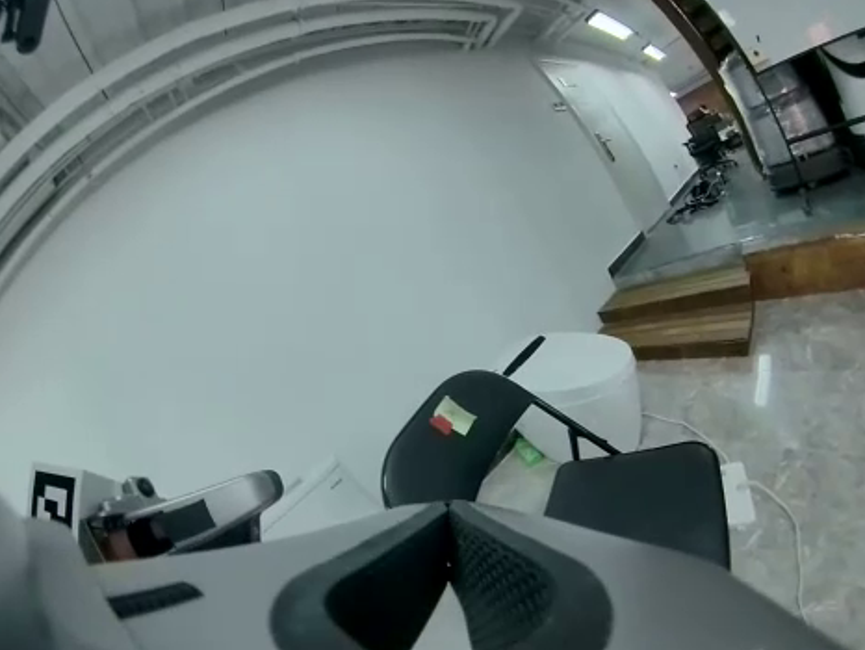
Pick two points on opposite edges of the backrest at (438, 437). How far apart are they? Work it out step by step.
Physical span ≈ 18.9 cm
Edges: (410, 420), (489, 468)
Span in pixels = √((489 - 410)² + (468 - 420)²) = 92 px
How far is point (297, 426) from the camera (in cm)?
113.9
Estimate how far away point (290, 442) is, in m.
1.121
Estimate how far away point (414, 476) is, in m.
0.468
